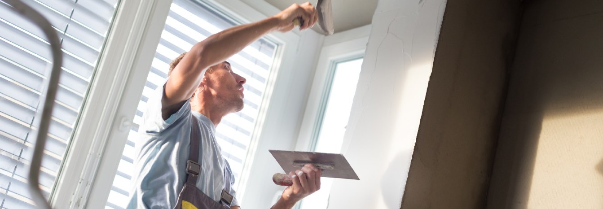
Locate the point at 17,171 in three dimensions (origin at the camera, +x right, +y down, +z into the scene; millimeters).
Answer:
(-809, 191, 1633)

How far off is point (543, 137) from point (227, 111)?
0.97 metres

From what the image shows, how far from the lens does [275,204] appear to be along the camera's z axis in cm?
169

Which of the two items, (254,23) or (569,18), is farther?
(569,18)

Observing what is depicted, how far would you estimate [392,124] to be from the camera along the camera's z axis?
174 centimetres

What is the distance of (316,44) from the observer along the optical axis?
2438 mm

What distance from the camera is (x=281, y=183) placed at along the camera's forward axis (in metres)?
1.61

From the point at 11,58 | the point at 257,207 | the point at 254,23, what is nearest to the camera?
the point at 254,23

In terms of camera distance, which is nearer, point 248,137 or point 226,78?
point 226,78

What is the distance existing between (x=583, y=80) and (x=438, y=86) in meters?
0.43

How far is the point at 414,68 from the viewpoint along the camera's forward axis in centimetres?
177

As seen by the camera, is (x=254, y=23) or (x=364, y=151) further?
(x=364, y=151)

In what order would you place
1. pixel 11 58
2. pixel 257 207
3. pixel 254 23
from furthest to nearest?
1. pixel 257 207
2. pixel 11 58
3. pixel 254 23

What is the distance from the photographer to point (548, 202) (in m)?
1.63

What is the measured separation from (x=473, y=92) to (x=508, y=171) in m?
0.27

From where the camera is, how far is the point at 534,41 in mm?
1905

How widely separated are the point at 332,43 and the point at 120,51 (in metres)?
0.90

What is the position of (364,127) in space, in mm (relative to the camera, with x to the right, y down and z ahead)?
(201, 74, 1827)

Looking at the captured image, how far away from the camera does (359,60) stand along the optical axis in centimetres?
230

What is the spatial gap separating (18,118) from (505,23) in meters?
1.58

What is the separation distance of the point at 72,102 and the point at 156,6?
1.44 feet

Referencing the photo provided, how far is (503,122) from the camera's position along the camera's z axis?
1.88 meters

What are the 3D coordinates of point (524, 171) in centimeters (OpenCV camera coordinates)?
(68, 21, 174)
